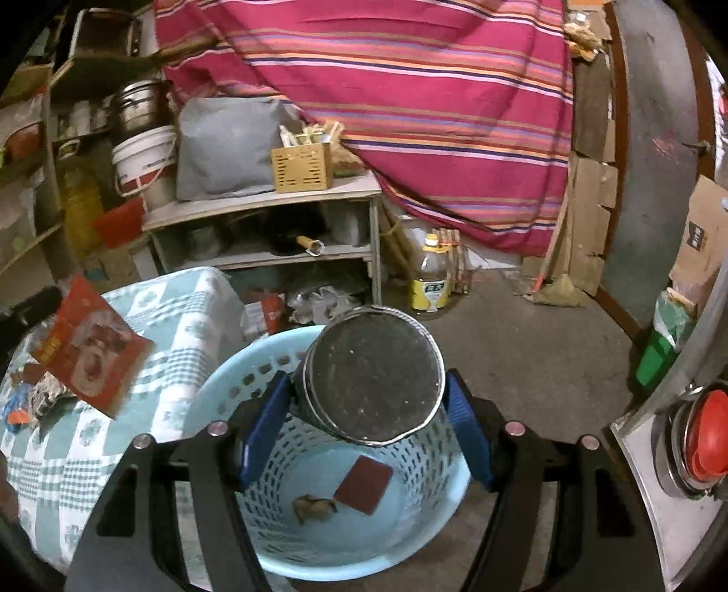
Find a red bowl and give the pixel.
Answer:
[707, 437]

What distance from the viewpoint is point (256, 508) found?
9.25 inches

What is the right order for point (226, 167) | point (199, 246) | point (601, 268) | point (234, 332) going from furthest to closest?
1. point (601, 268)
2. point (199, 246)
3. point (226, 167)
4. point (234, 332)

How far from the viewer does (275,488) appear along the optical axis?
12.40 inches

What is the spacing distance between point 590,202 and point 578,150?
0.276 metres

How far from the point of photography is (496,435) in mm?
71

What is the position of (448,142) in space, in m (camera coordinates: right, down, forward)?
(0.323, -0.604, 0.927)

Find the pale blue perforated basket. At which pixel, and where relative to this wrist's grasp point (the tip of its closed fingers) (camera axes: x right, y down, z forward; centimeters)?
[213, 401], offset (-14.7, 6.2, 10.0)

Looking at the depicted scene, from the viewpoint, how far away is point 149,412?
22.0 cm

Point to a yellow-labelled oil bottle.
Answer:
(430,282)

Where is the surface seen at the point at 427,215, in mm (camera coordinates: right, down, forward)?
(264, -356, 1138)

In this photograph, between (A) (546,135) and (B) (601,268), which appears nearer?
(A) (546,135)

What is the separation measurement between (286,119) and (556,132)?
3.787 ft

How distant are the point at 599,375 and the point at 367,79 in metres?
1.405

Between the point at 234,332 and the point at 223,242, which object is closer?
the point at 234,332

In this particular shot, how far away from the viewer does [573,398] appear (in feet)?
2.337

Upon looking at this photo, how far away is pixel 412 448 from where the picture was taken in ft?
0.992

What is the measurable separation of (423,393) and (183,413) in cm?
25.3

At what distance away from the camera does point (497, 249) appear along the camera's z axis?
125.8cm

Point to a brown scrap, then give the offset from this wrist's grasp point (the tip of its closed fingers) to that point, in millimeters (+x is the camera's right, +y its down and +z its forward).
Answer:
[314,508], offset (-73, 260, 182)

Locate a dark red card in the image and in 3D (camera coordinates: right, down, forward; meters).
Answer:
[364,485], at (-0.001, 0.278, 0.352)

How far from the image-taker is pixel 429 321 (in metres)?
1.103

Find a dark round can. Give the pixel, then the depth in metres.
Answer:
[373, 378], 0.103 metres
